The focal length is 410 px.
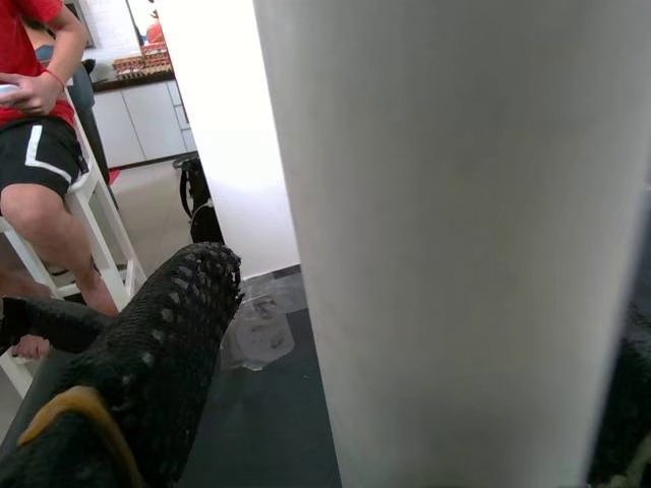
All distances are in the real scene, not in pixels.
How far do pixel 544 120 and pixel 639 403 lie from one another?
41 mm

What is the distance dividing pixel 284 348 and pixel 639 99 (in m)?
0.261

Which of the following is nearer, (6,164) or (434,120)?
(434,120)

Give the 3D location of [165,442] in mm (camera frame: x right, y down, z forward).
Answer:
(-25, 32, 63)

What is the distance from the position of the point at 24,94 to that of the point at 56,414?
1.119m

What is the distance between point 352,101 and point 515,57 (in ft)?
0.078

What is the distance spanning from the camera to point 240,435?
0.750 ft

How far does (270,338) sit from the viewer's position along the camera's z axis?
30.1 cm

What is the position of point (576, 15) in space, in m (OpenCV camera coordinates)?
(0.035, -0.031, 0.057)

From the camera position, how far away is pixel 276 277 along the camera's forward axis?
353mm

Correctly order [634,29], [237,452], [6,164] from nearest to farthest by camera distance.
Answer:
[634,29] < [237,452] < [6,164]

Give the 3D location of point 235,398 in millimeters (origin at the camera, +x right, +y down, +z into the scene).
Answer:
(-55, 100, 254)

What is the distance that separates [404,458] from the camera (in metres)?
0.064

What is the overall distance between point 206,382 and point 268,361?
0.693ft

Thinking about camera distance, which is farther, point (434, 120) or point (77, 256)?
point (77, 256)

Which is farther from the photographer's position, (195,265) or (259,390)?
(259,390)

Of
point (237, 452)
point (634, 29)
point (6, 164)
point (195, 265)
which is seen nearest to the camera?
point (634, 29)

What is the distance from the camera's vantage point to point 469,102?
59 millimetres

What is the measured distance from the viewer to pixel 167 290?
7.2 centimetres

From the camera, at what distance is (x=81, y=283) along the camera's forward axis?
100.4cm

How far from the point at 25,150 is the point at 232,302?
1.041 metres

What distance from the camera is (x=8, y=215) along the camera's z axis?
850 mm

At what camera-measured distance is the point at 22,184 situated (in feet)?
2.835
